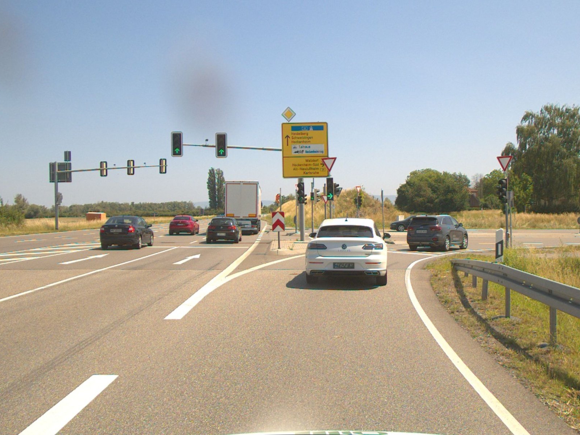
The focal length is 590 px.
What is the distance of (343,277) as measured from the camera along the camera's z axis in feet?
39.4

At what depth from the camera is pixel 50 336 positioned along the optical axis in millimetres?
7545

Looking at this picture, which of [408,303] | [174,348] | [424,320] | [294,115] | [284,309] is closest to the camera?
[174,348]

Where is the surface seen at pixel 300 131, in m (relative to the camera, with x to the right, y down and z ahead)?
(0.60, -4.70, 33.32)

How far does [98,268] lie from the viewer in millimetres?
16869

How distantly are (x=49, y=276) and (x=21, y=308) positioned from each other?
4.81 metres

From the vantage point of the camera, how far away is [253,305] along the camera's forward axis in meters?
10.0

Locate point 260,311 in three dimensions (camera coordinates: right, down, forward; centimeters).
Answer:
(-48, 145, 943)

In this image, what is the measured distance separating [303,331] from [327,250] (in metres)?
4.34

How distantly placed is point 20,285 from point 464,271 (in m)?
11.1

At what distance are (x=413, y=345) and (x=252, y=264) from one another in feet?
38.7

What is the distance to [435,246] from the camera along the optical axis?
90.8 feet

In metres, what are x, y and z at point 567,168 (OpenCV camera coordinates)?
(37.65, -6.33, 78.18)

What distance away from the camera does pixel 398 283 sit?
13.3m

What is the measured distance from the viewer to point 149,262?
19.4 meters

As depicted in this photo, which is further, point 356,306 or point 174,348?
point 356,306

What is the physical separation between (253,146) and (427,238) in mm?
11659

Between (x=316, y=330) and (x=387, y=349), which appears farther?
(x=316, y=330)

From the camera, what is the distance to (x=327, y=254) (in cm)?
1200

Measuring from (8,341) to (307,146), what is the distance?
2692 cm

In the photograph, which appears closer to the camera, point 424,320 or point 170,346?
point 170,346

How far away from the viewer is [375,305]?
1004cm

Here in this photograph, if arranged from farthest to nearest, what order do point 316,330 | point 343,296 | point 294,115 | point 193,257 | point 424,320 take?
point 294,115 > point 193,257 > point 343,296 > point 424,320 > point 316,330
